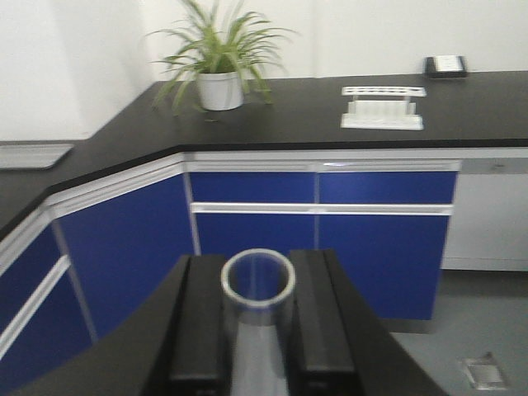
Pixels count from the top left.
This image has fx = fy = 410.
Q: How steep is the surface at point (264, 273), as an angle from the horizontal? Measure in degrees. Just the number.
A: 87
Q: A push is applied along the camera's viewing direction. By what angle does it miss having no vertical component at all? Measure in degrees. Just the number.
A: 31
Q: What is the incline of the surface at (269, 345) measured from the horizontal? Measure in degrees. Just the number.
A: 90
